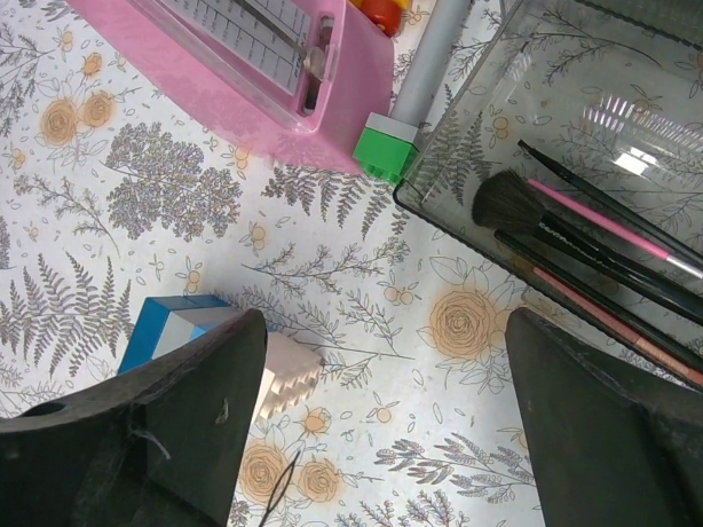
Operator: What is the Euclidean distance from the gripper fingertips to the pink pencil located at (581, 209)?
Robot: 17.4 centimetres from the fingertips.
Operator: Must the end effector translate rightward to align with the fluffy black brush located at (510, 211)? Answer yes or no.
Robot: yes
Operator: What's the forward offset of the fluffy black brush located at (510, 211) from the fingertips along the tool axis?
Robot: 11.7 centimetres or so.
